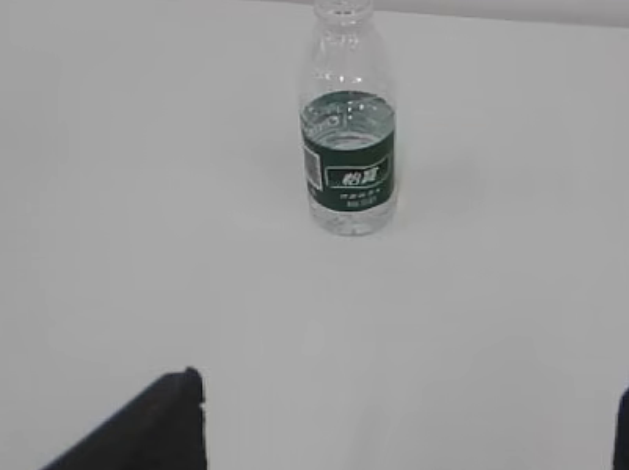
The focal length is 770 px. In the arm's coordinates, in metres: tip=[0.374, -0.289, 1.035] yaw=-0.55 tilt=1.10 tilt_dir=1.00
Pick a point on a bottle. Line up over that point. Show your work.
Bottle: pixel (345, 105)
Spot straight below the gripper: below the picture
Offset right in the picture ≈ -0.024 m
Offset up in the picture ≈ 0.289 m
Picture right, in the arm's axes = (cos(yaw), sin(yaw)) = (cos(-0.55), sin(-0.55)) = (0.853, -0.523)
Picture up, in the arm's axes = (-sin(yaw), cos(yaw)) = (0.523, 0.853)
Move = offset right × picture right + offset up × picture up = -0.024 × (0.853, -0.523) + 0.289 × (0.523, 0.853) = (0.131, 0.259) m
Target = tip + move = (0.374, -0.289) + (0.131, 0.259) = (0.505, -0.030) m
Distance to move = √(0.131² + 0.259²) = 0.290 m
Lined up already (within 0.02 m)? 0.290 ≥ 0.02, so no
